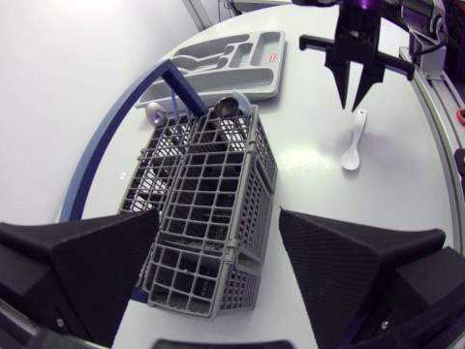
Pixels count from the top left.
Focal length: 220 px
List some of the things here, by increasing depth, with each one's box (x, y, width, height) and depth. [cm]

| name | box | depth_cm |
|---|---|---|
| blue frame | [59, 59, 149, 163] | 11.3 |
| metal spoon | [213, 97, 26, 21] | 22.8 |
| white plastic spoon | [341, 109, 26, 62] | 27.5 |
| metal spoon | [145, 102, 22, 24] | 28.5 |
| gray cutlery tray | [136, 31, 149, 80] | 45.5 |

